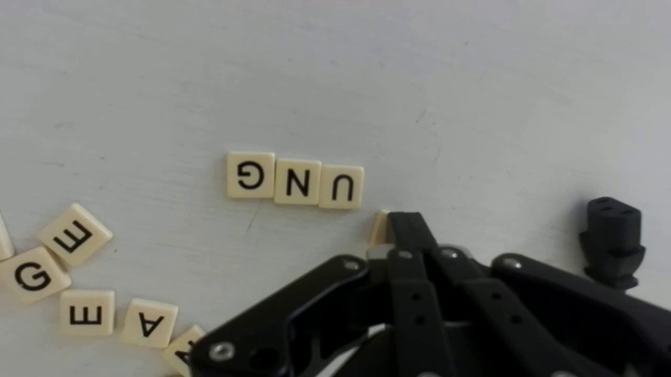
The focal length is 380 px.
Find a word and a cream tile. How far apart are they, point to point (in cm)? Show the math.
Word: pixel (299, 182), depth: about 16.1 cm
Cream tile: pixel (75, 234), depth: about 14.7 cm
Offset across the image: about 8.6 cm
Depth offset = 16.1 - 14.7 = 1.4 cm
Total distance = sqrt(offset across the image^2 + depth offset^2) = sqrt(8.6^2 + 1.4^2) = 8.7 cm
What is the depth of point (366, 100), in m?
0.163
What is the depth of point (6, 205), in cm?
14.3
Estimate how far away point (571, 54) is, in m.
0.179
